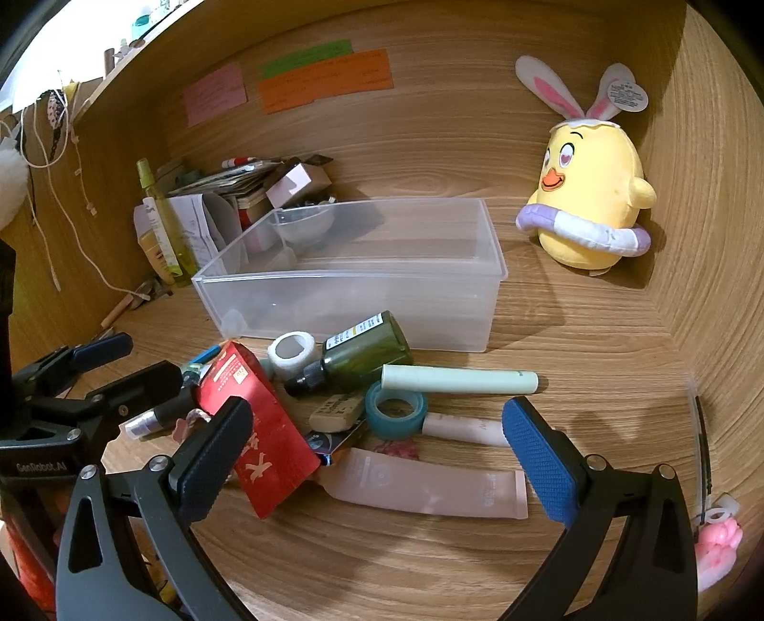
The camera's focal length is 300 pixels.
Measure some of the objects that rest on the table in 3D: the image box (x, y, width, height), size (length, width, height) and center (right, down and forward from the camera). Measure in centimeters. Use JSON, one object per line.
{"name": "teal tape roll", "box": [365, 382, 63, 58], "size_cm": [3.7, 3.3, 2.1], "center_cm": [0.9, 6.5, 17.9]}
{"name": "beige eraser", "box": [309, 394, 56, 39], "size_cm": [3.4, 2.4, 2.6], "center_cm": [-2.5, 6.8, 17.8]}
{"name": "green bottle", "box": [284, 310, 129, 87], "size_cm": [8.8, 2.3, 5.0], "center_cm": [-2.6, 4.0, 19.3]}

